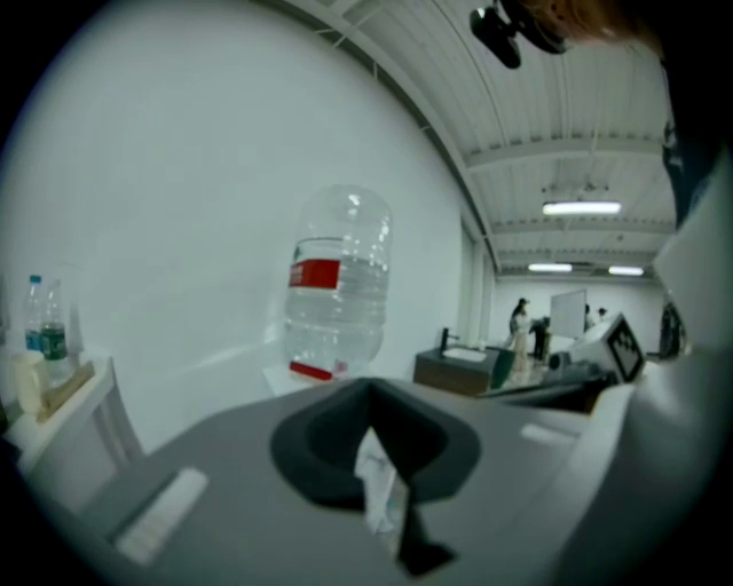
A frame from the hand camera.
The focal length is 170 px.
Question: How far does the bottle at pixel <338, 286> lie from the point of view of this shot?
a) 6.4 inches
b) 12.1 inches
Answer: b

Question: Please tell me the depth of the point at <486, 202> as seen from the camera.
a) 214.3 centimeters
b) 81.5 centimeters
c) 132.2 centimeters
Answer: a

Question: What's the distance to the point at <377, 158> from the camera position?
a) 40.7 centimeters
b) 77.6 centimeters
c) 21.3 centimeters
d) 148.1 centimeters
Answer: b

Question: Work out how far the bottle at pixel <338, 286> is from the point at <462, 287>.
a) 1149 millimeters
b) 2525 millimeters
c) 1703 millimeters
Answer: b

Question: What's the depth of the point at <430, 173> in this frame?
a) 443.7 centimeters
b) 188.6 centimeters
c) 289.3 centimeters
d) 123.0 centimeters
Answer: d

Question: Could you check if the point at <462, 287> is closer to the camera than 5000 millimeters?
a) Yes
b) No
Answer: a

